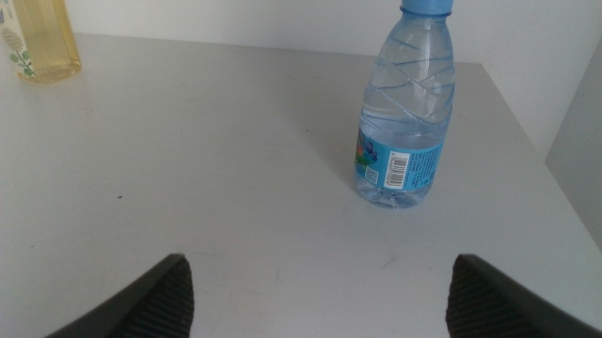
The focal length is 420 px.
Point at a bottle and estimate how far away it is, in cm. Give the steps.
Pixel: (408, 94)
Edges: (364, 93), (451, 110)
Span in pixels = sqrt((451 - 364)**2 + (110 - 93)**2) = 89 px
True span ~ 6.1 cm
Distance = focal length * true span / span in pixels = 420 * 6.1 / 89 = 28.8 cm
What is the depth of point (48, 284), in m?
0.271
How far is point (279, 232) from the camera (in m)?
0.318
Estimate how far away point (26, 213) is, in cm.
32.3
